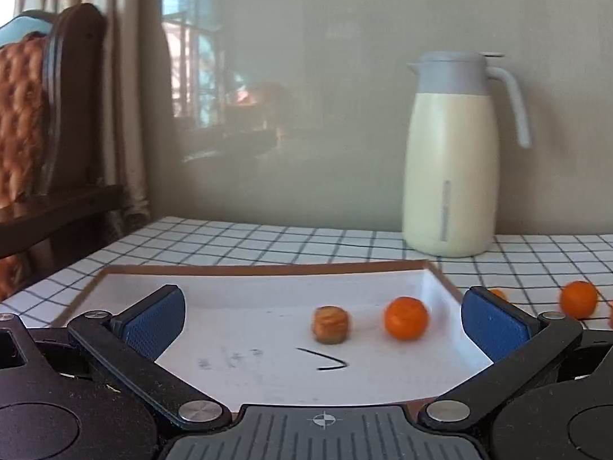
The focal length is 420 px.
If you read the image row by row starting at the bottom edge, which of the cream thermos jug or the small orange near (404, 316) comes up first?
the small orange

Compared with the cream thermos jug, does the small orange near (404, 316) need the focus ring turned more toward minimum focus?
yes

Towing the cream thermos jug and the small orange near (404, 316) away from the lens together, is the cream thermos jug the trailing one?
no

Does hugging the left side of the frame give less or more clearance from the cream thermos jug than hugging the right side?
more

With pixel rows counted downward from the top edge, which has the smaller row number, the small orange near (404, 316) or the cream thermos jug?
the cream thermos jug

